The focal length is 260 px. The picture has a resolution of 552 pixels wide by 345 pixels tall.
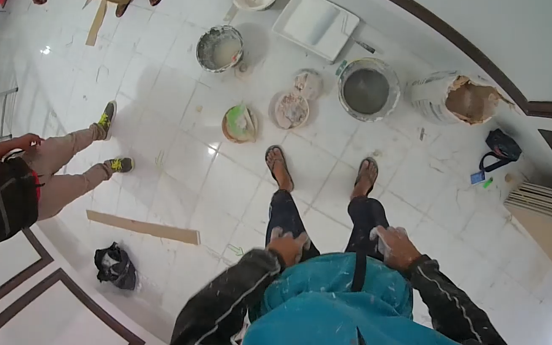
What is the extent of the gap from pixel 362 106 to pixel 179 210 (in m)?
1.214

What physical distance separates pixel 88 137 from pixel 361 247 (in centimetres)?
158.3

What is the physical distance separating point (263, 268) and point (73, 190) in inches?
49.41

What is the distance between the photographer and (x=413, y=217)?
1283mm

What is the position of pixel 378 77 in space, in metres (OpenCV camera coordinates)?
(0.523, -0.501, 1.219)

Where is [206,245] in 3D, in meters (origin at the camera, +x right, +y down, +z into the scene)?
(-0.445, 0.455, 1.556)

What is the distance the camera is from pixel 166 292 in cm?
168.4

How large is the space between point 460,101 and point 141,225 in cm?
193.2

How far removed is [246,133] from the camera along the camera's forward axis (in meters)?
1.353

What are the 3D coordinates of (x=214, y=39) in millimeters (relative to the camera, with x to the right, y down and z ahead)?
(-315, -665, 1154)

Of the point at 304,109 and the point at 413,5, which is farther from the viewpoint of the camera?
the point at 304,109

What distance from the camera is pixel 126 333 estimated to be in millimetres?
1288

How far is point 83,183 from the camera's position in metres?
1.129

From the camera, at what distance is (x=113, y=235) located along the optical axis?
5.446ft

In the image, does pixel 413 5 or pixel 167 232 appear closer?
pixel 413 5

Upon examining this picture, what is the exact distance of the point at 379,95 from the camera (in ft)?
3.847

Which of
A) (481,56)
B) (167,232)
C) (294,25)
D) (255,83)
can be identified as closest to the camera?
(481,56)

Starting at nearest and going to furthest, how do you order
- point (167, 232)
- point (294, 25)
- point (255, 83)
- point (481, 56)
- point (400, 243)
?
point (400, 243) < point (481, 56) < point (294, 25) < point (255, 83) < point (167, 232)

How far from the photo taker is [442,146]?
1.185m

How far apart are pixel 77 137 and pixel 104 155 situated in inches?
15.67

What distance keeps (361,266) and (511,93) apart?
3.072 ft

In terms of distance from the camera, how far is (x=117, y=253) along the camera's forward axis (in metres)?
1.593

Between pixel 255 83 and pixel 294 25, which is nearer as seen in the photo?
pixel 294 25
